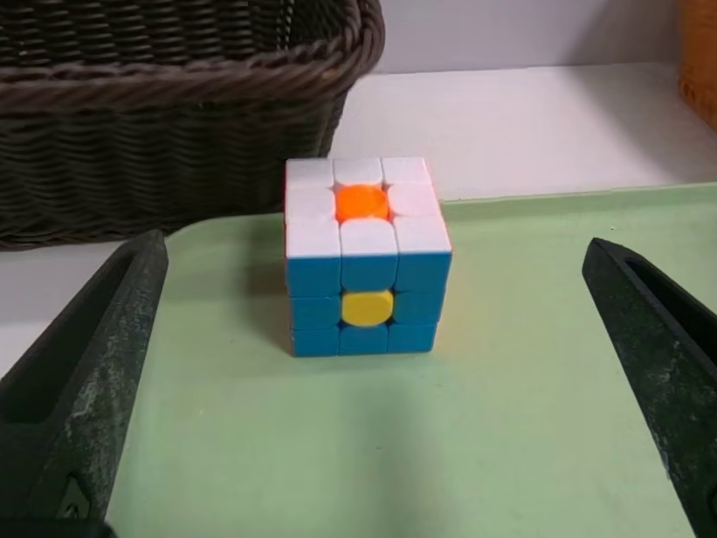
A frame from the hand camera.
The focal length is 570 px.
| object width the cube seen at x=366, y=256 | 2.2 in |
